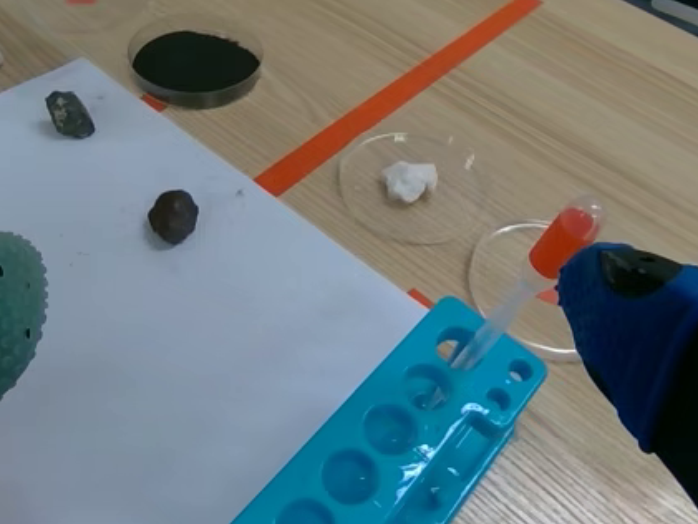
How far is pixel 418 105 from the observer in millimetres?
440

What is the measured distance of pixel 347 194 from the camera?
1.261 feet

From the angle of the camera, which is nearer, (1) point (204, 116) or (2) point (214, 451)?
(2) point (214, 451)

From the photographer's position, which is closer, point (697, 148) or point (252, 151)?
point (252, 151)

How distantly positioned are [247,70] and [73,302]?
7.88 inches

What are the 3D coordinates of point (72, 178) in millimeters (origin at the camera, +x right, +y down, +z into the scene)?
(-158, -48, 371)

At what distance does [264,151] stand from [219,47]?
0.10 m

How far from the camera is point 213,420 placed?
0.969ft

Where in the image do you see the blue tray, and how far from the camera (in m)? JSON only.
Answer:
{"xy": [355, 518], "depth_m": 0.206}

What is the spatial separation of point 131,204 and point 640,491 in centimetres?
29.8

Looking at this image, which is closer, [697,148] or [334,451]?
[334,451]

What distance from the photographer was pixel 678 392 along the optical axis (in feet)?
0.29

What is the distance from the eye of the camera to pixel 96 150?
385mm

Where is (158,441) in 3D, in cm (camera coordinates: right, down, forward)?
(-8.3, 7.9, 28.7)

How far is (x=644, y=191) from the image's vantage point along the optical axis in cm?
41.2

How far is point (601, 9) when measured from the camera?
53.9 centimetres

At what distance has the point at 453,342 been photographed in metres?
0.27

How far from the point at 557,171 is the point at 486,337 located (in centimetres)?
22.2
